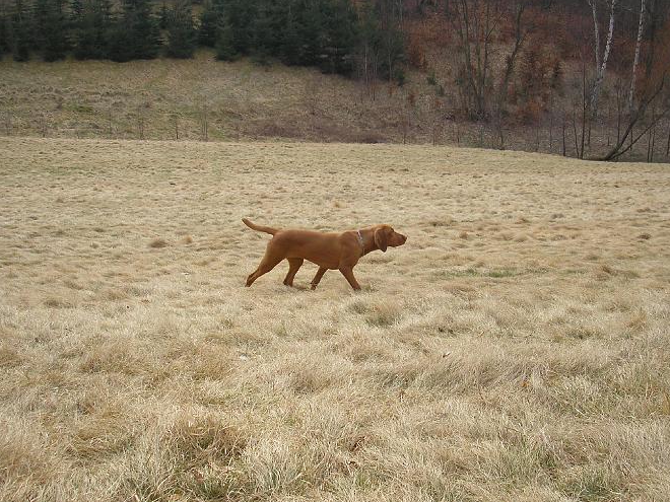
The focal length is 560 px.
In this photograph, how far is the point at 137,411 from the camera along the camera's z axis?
3432mm

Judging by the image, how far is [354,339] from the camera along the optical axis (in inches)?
208

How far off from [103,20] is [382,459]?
2140 inches

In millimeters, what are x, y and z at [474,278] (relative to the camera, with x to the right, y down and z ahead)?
(2246, 442, 8916)

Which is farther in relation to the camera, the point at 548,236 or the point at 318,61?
the point at 318,61

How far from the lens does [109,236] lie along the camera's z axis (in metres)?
13.4

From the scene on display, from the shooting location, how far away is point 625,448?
117 inches

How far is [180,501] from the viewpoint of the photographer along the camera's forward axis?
8.37 feet

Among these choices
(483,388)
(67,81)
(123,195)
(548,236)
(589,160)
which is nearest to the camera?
(483,388)

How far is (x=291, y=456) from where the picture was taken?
9.44ft

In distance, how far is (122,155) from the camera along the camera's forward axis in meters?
26.8

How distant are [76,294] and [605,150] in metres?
39.1

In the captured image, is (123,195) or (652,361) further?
(123,195)

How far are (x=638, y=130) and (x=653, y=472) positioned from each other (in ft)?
155

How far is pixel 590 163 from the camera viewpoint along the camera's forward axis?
3014cm

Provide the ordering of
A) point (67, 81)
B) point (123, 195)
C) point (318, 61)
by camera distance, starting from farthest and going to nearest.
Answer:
point (318, 61)
point (67, 81)
point (123, 195)

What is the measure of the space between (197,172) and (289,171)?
13.3 ft

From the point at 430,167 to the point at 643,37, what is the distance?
111 feet

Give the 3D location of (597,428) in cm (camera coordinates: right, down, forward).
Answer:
(152, 103, 321)

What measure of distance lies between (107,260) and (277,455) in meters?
9.05

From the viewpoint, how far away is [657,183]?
22.1 m

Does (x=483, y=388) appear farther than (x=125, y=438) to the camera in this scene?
Yes

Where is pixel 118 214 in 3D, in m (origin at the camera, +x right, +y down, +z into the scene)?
(-6.33, -1.07, 16.27)
